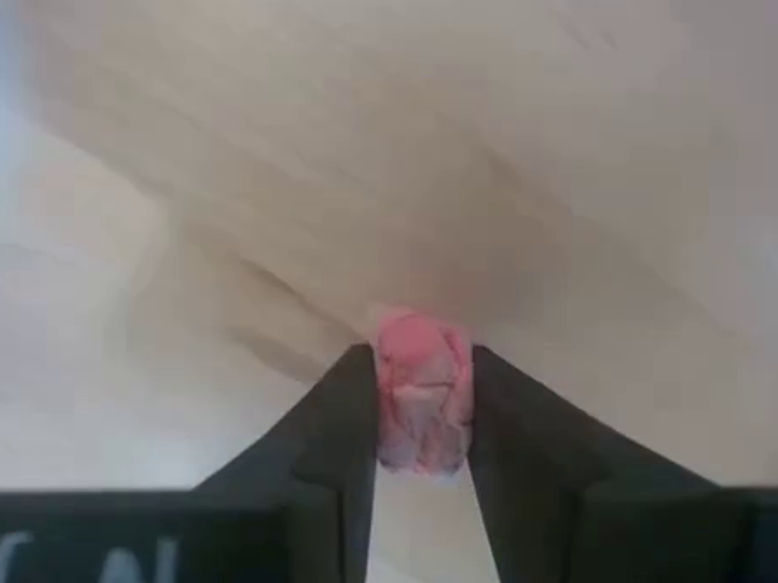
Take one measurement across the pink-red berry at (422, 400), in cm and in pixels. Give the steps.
Real size ≈ 3.0 cm
Edge pixels: (420, 312), (425, 472)
Size in pixels = sqrt((425 - 420)^2 + (472 - 312)^2) = 160 px
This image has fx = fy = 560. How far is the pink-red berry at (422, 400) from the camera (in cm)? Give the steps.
Distance = focal length * real size / size in pixels = 560 * 3.0 / 160 = 10.5 cm
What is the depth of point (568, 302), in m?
0.12
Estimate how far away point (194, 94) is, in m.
0.11
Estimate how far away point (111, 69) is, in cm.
11.1
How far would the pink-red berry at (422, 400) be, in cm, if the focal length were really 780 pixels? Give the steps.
Distance = focal length * real size / size in pixels = 780 * 3.0 / 160 = 14.6 cm
